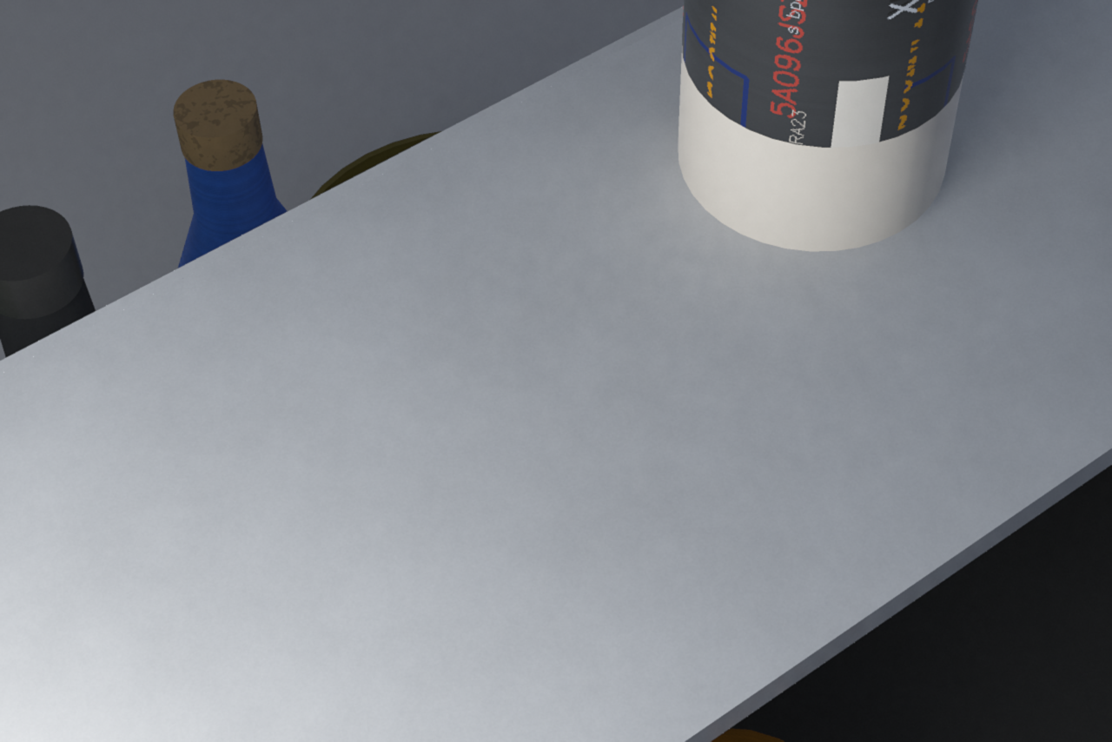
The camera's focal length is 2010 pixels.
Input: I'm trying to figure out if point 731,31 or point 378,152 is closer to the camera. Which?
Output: point 731,31
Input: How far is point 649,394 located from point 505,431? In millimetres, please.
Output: 39 millimetres
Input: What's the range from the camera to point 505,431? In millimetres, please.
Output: 513 millimetres
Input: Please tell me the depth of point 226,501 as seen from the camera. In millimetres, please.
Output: 501 millimetres
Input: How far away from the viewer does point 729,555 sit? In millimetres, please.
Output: 488 millimetres
